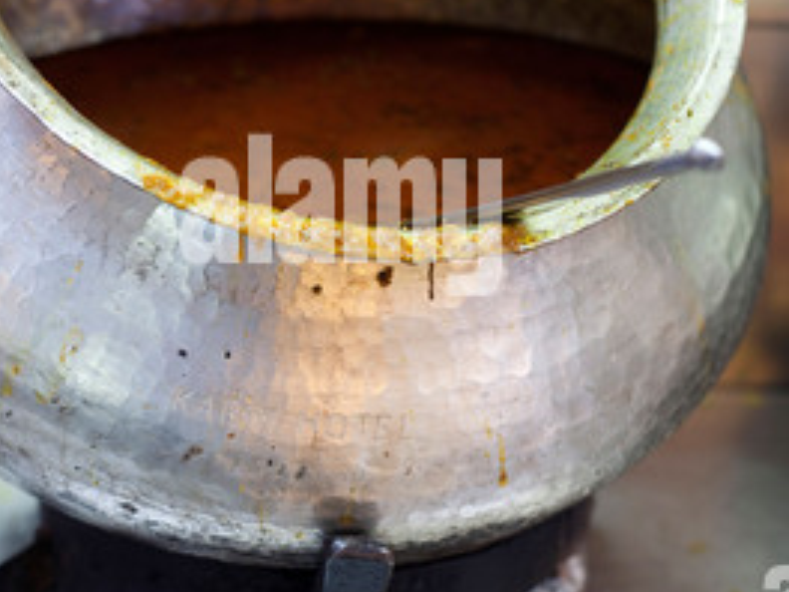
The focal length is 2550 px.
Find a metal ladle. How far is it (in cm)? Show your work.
Pixel: (596, 183)
Opposite edges: (413, 225), (721, 153)
Span in the image = √((721 − 413)² + (225 − 153)²) = 316 px
Real span ≈ 10.9 cm
Depth = focal length × real span / span in the image = 2550 × 10.9 / 316 = 88.0 cm
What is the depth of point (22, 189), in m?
0.962
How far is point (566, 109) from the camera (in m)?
1.170
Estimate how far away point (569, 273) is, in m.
0.986
